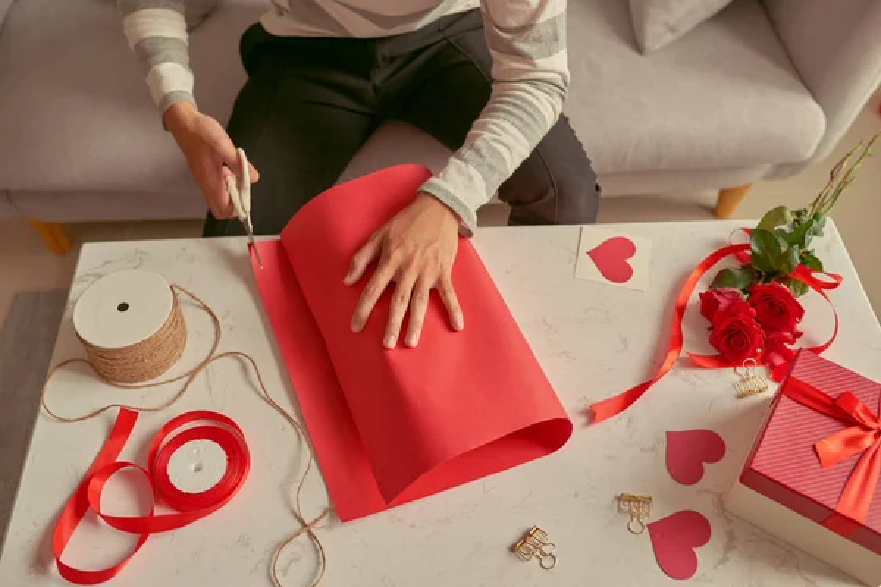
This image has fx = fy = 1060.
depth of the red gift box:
3.7 feet.
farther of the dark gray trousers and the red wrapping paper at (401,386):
The dark gray trousers.
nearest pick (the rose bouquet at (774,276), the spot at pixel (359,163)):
The rose bouquet at (774,276).
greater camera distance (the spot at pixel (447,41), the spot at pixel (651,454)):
The spot at pixel (447,41).
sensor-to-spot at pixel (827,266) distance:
4.6 feet.
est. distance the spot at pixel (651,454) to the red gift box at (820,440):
0.6 feet.
